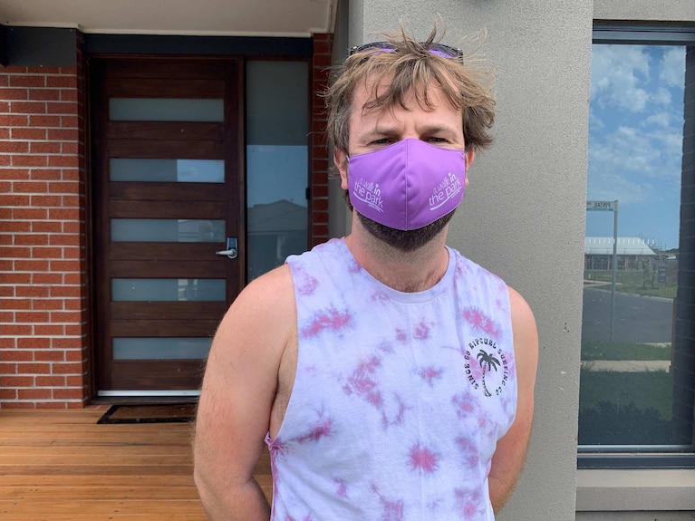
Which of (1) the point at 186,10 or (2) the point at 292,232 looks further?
(2) the point at 292,232

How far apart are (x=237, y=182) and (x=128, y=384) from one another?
5.86ft

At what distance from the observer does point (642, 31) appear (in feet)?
7.76

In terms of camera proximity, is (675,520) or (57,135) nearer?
(675,520)

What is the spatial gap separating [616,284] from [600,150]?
66 cm

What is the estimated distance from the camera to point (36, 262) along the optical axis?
372 centimetres

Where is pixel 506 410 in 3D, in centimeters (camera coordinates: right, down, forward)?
(32, 30, 106)

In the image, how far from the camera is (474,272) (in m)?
1.15

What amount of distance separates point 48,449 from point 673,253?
3.55 metres

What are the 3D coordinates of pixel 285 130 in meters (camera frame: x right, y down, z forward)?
(-0.48, -1.02, 4.10)

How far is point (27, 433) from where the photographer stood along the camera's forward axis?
10.8 feet

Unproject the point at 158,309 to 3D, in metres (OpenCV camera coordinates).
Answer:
(-1.48, 0.38, 4.04)

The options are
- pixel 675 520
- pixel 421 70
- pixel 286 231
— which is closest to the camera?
pixel 421 70

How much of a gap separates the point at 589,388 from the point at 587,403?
7 centimetres

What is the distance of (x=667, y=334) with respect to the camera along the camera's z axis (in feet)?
8.49

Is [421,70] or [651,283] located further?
[651,283]

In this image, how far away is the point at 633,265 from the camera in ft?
8.61

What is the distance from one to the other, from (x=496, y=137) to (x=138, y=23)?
10.0 ft

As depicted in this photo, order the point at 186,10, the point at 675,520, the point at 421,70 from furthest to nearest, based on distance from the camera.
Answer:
the point at 186,10 → the point at 675,520 → the point at 421,70

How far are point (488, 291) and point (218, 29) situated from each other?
3468 mm

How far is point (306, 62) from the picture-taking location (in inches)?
159

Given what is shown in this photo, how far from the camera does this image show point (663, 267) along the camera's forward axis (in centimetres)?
259

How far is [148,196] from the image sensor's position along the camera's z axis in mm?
3995
